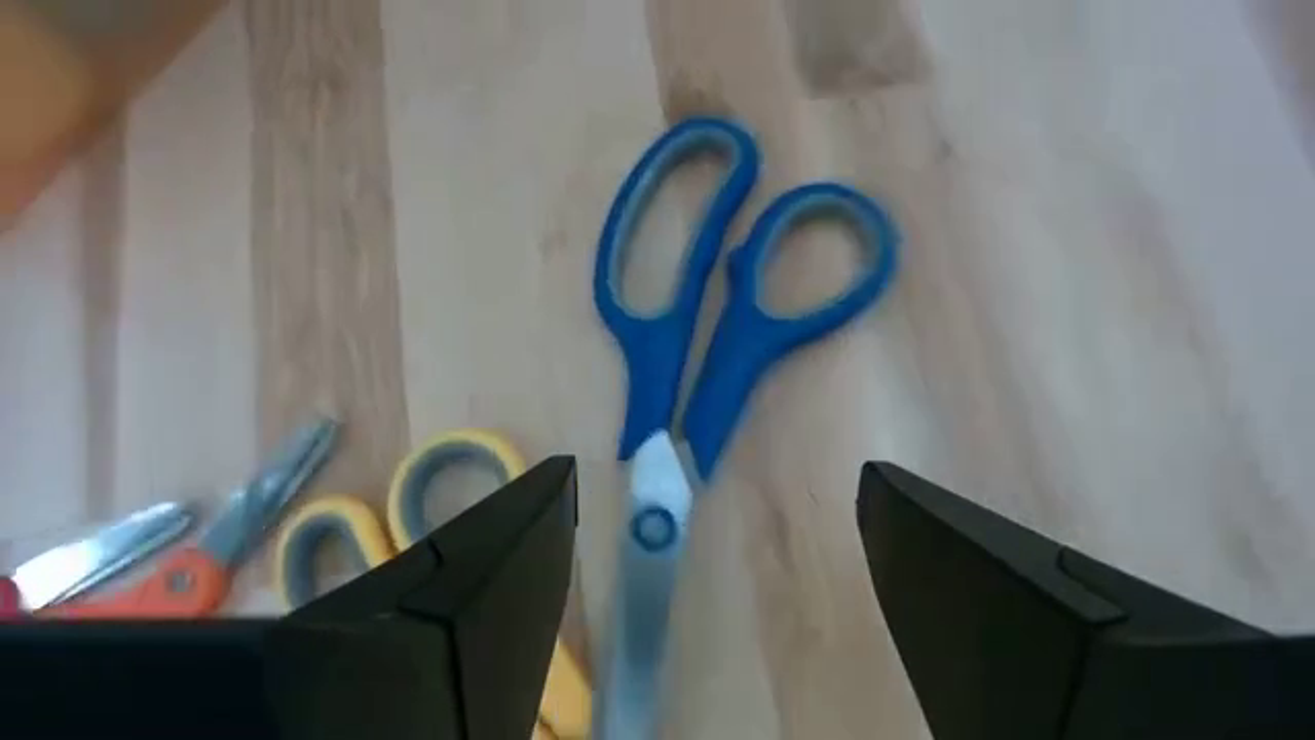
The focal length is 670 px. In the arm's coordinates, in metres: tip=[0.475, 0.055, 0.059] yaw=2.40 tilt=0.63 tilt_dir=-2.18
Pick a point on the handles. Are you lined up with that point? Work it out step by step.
Handles: at (748, 280)
Going straight down, the gripper lands at: (722, 513)
Gap right in the image ≈ 0.008 m
Gap up in the image ≈ 0.063 m
Image right, in the arm's axes = (cos(yaw), sin(yaw)) = (cos(2.40), sin(2.40)) = (-0.737, 0.675)
Image up, in the arm's axes = (-sin(yaw), cos(yaw)) = (-0.675, -0.737)
Move = gap right × image right + gap up × image up = 0.008 × (-0.737, 0.675) + 0.063 × (-0.675, -0.737) = (-0.048, -0.041) m
New position = tip + move = (0.475, 0.055) + (-0.048, -0.041) = (0.427, 0.014) m
Distance to move = √((-0.048)² + (-0.041)²) = 0.063 m
Lined up (within 0.02 m)? 0.063 ≥ 0.02, so no
